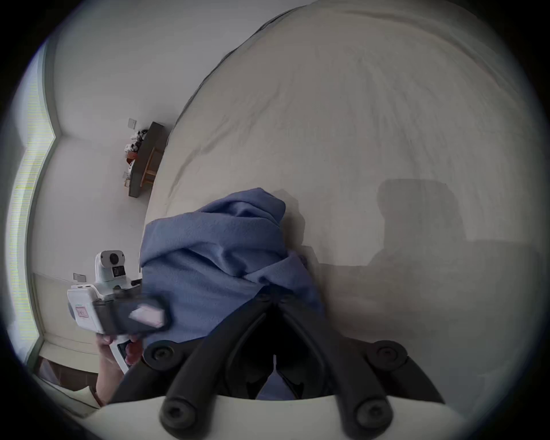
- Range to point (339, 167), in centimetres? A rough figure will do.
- 10 centimetres
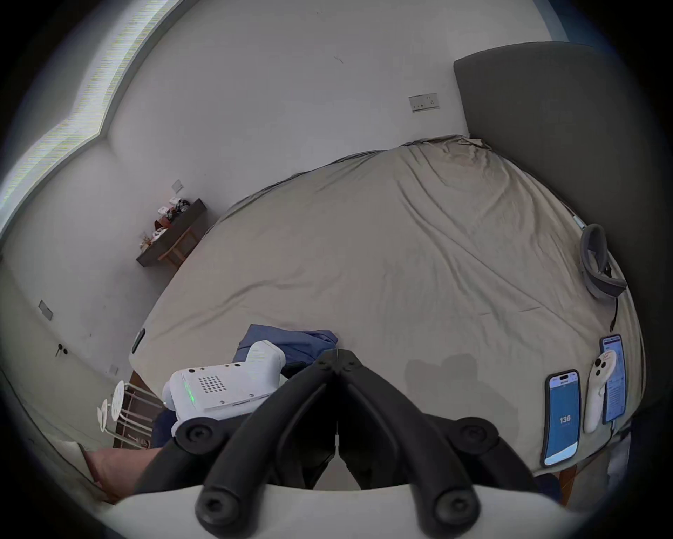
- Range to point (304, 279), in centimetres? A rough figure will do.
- 52 centimetres
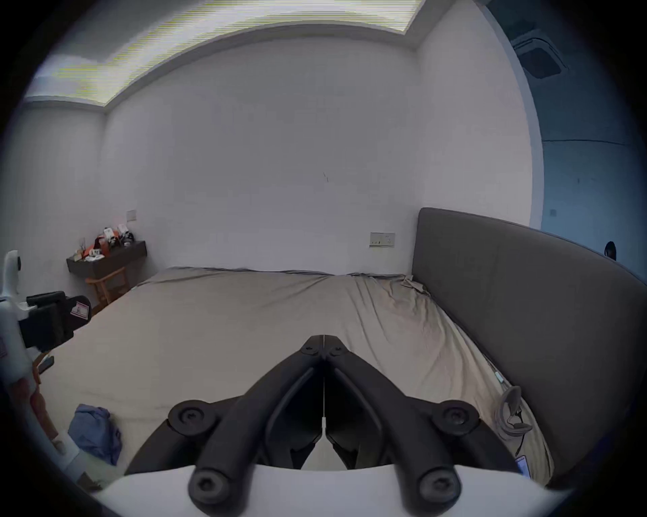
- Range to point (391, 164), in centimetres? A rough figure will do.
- 112 centimetres
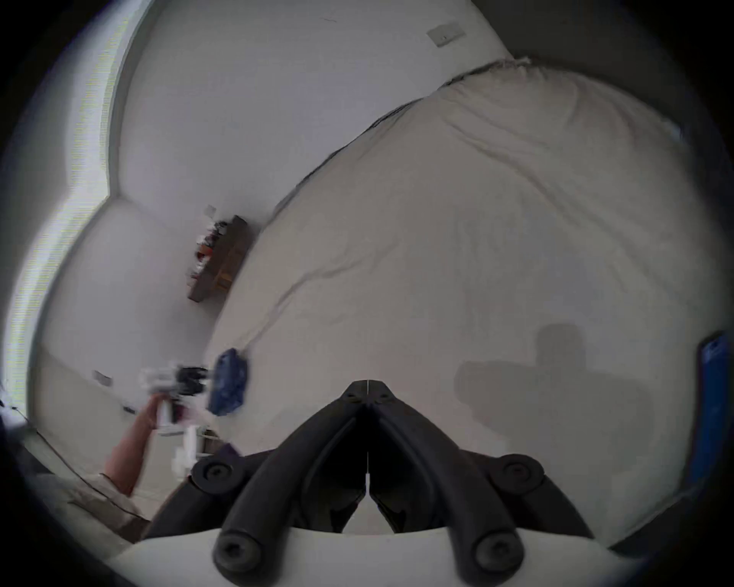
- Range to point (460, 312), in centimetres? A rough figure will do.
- 25 centimetres
